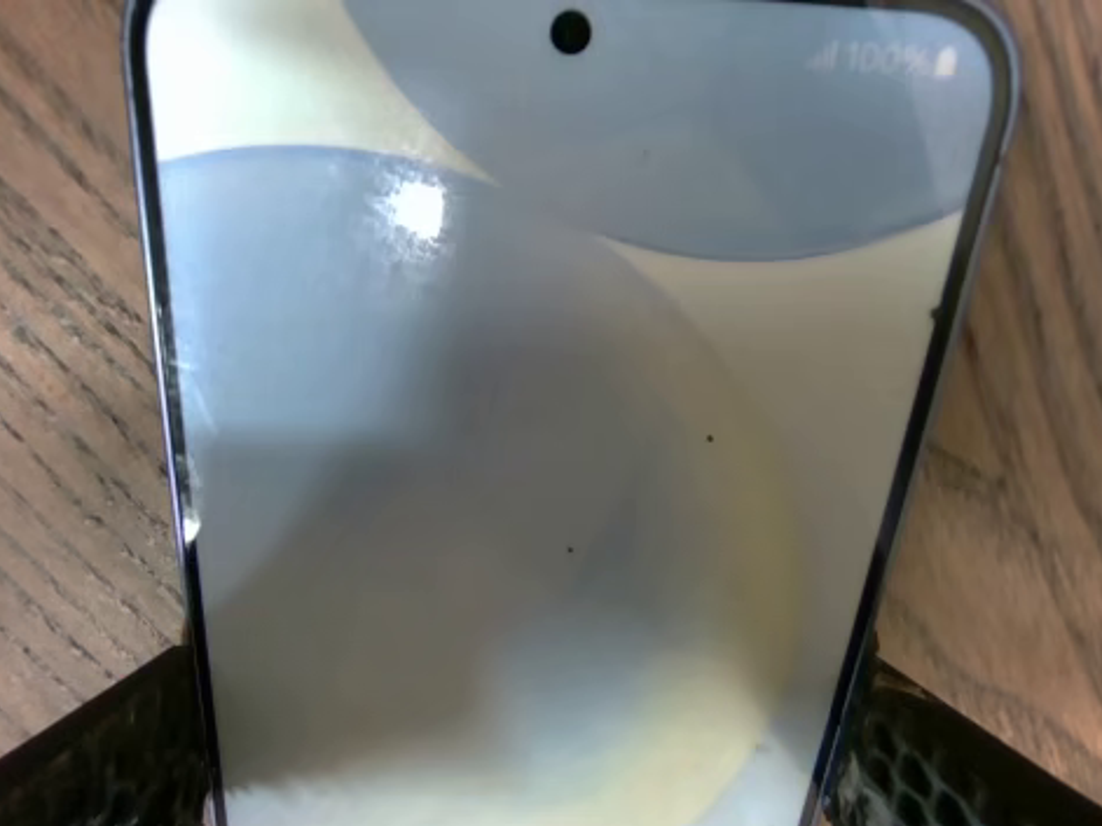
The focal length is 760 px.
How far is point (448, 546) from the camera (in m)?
0.078
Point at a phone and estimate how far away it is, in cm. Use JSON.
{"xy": [565, 232], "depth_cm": 6.7}
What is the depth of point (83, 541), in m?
0.092
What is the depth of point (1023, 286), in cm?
8.0
